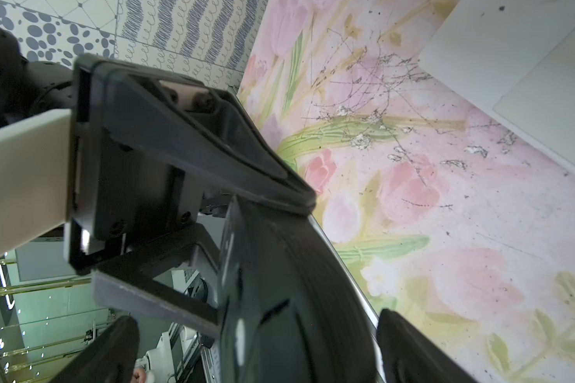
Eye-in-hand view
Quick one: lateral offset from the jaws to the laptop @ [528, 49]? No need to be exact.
right 0.21 m
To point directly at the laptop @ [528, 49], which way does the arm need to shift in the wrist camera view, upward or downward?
up
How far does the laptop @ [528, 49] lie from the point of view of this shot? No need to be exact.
0.20 m
